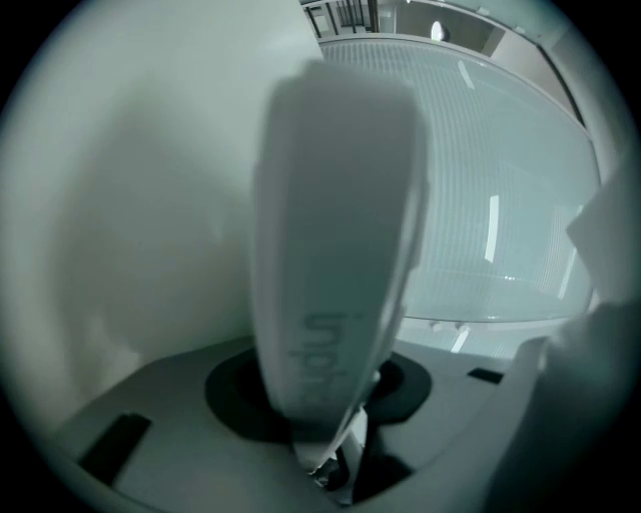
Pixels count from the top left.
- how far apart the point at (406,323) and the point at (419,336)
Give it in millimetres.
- 77 millimetres
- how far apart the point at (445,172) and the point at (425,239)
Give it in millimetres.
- 205 millimetres
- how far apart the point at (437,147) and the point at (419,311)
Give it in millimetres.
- 494 millimetres
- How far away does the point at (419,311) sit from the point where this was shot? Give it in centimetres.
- 41.0 centimetres
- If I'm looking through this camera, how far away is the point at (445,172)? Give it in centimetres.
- 32.2 centimetres
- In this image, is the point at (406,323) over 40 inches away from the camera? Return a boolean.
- False
